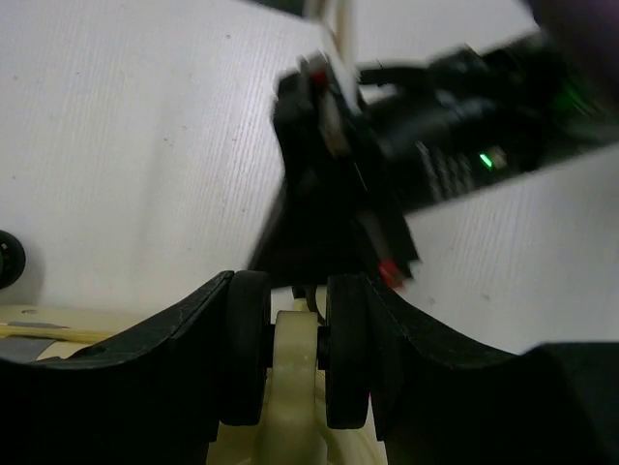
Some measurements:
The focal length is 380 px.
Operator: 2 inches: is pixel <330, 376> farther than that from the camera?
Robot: yes
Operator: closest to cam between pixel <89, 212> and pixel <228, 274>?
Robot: pixel <228, 274>
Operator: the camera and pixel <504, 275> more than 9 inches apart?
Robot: yes
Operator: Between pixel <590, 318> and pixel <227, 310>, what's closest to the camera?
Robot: pixel <227, 310>
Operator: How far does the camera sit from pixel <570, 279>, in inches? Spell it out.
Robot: twelve inches
